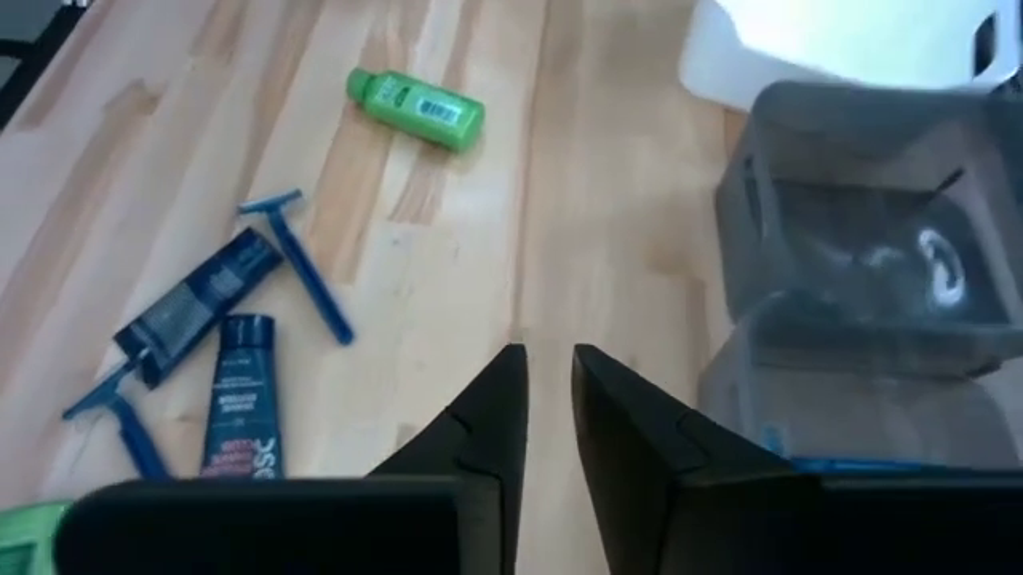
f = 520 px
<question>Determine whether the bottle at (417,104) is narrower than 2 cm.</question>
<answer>nope</answer>
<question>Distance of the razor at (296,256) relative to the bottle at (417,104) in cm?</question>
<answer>13.0 cm</answer>
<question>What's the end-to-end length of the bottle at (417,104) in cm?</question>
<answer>10.4 cm</answer>
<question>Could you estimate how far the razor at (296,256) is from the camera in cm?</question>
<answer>31.9 cm</answer>
